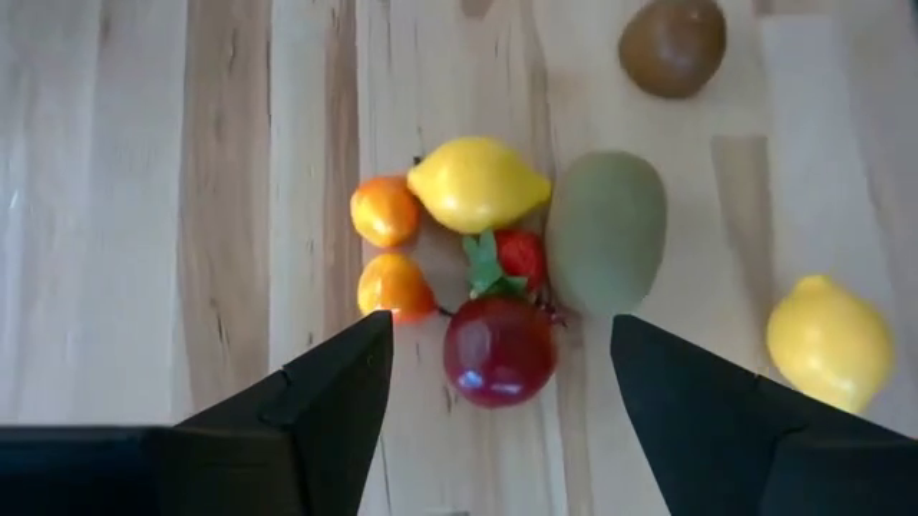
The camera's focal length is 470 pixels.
Moving your eyes downward from the top of the picture, which do you hit first: the lemon at pixel (479,182) or the red apple at pixel (498,351)?
A. the lemon
B. the red apple
Answer: A
If the robot must leave behind whichever item appears nearer the bottom of the photo, which of the strawberry at pixel (521,258) or the red apple at pixel (498,351) does it take?
A. the strawberry
B. the red apple
Answer: A
Would a small rightward shift of the gripper, as seen by the wrist camera, take it away from or toward the green-brown oval fruit at pixel (606,234)?
A. away from
B. toward
Answer: B
